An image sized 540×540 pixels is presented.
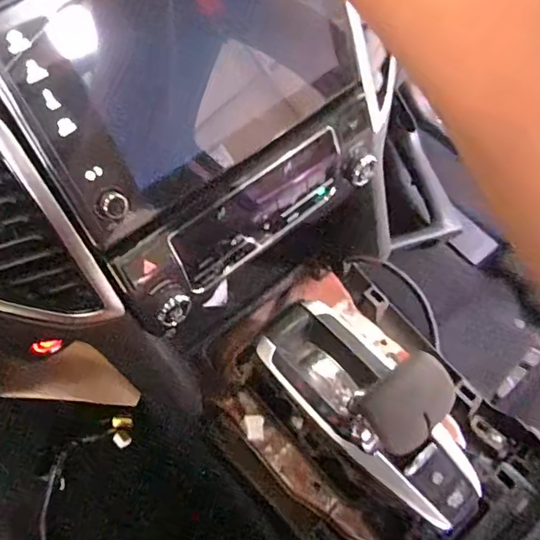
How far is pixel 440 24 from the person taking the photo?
0.171 m

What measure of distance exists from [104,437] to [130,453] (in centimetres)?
5.3

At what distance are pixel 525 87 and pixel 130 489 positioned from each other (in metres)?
0.802

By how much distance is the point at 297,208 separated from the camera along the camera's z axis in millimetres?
399

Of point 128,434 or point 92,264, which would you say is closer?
point 92,264

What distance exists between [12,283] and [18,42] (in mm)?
147

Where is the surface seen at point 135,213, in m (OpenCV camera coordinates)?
(-0.086, -0.036, 0.312)

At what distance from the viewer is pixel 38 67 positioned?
251 mm

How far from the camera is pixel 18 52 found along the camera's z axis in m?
0.243

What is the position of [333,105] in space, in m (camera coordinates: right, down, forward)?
(0.045, -0.121, 0.376)

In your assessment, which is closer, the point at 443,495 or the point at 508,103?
the point at 508,103

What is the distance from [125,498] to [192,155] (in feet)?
2.166

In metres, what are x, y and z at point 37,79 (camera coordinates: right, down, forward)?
(-0.122, -0.099, 0.253)

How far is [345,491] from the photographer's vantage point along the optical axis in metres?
0.493

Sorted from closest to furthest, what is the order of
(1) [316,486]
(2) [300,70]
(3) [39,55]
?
1. (3) [39,55]
2. (2) [300,70]
3. (1) [316,486]

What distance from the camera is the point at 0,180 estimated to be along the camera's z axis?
277 millimetres

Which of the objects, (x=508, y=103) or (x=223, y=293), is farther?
(x=223, y=293)

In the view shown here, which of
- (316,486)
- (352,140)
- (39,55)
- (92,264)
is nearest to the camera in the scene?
(39,55)

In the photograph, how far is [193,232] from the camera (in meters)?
0.342

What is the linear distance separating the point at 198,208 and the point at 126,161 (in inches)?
2.35

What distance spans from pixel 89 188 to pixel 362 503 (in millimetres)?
383

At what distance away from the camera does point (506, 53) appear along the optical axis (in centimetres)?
16.5

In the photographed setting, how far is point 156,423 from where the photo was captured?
811mm
